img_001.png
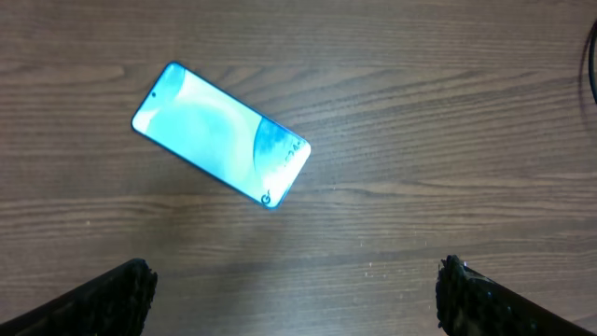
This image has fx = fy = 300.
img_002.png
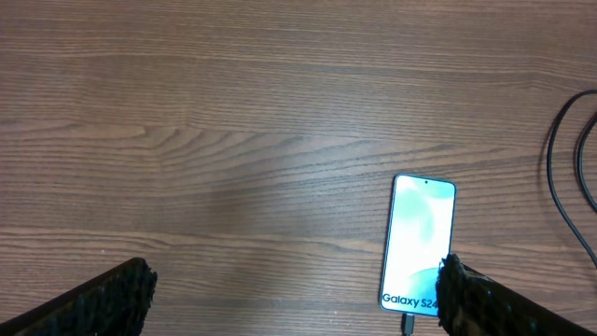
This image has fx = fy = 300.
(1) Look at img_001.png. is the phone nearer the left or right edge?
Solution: Left.
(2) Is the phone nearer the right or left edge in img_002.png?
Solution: Right.
